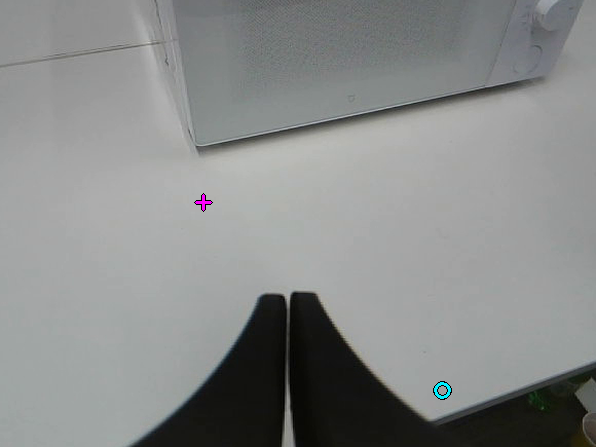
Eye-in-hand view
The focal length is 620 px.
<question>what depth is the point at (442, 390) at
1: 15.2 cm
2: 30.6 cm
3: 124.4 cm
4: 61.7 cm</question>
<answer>2</answer>
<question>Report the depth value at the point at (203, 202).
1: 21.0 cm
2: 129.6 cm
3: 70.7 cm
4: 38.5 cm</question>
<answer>4</answer>
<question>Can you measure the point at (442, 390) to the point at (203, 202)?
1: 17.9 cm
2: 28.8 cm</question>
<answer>1</answer>
